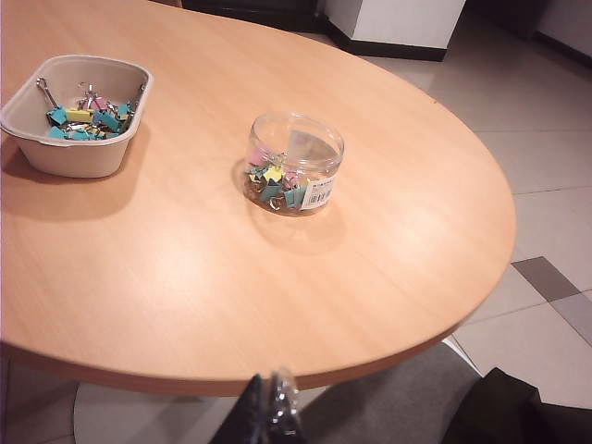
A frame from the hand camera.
| camera depth of the rectangular paper box at (78, 117) | 18.2 in |
| the tiled floor at (547, 177)-the table at (214, 277) closer to camera | the table |
| more remote of the surface at (109, 330) and the surface at (483, 194) | the surface at (483, 194) |
| the surface at (56, 80) behind the surface at (278, 426) (depth) | 15.4 in |
